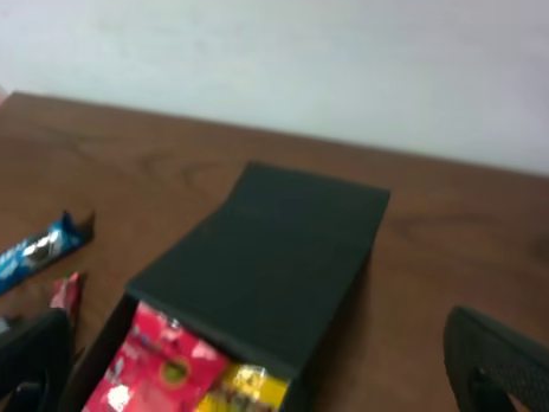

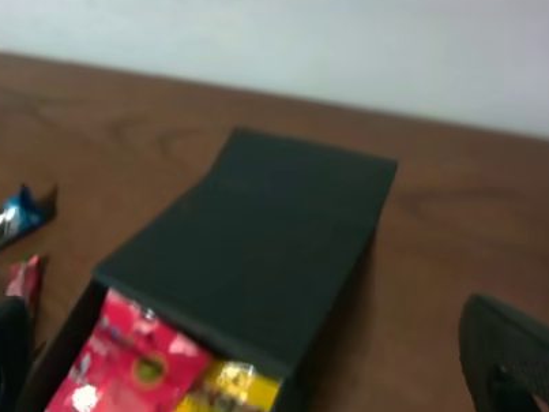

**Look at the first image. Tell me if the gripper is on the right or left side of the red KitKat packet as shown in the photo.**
right

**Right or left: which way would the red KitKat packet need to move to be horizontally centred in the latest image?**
right

